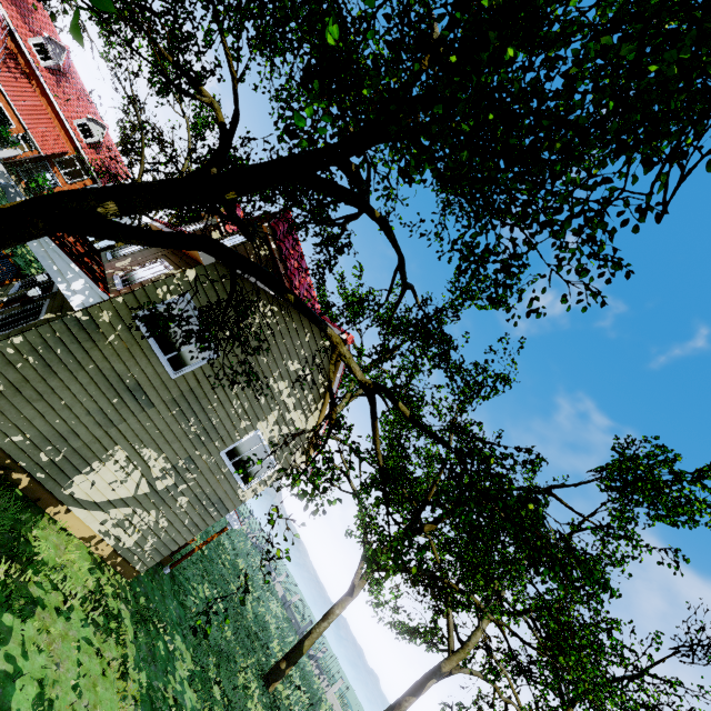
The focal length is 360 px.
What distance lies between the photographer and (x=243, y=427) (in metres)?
11.5

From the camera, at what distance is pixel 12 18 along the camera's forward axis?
96.8 feet

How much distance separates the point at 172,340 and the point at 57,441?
11.6 ft

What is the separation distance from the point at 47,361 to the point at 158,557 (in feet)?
23.6

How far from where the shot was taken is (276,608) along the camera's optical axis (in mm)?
35594

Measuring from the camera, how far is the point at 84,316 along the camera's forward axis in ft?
26.5

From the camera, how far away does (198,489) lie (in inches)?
446

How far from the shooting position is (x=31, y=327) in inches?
304

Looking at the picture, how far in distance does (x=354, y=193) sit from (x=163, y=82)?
761 cm

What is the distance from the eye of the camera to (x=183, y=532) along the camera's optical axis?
38.0 ft

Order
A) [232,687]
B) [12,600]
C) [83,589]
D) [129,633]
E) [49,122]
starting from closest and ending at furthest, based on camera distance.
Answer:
[12,600]
[83,589]
[129,633]
[232,687]
[49,122]

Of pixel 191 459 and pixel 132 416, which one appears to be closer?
pixel 132 416

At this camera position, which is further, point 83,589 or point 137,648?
point 137,648

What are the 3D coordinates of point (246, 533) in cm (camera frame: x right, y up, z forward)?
(-1416, -2307, 4600)

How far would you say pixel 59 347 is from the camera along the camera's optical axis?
315 inches

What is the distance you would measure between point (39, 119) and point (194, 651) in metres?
43.3

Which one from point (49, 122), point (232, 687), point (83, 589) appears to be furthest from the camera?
point (49, 122)

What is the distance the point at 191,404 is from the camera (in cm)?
1022

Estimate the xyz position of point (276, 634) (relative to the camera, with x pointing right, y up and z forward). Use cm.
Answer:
(-603, -2121, 2698)

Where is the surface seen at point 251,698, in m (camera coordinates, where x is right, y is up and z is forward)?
(-4.49, -14.82, 15.38)

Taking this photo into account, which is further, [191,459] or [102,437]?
[191,459]

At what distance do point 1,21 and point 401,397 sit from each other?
45.0 meters

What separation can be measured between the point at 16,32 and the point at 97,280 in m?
39.7
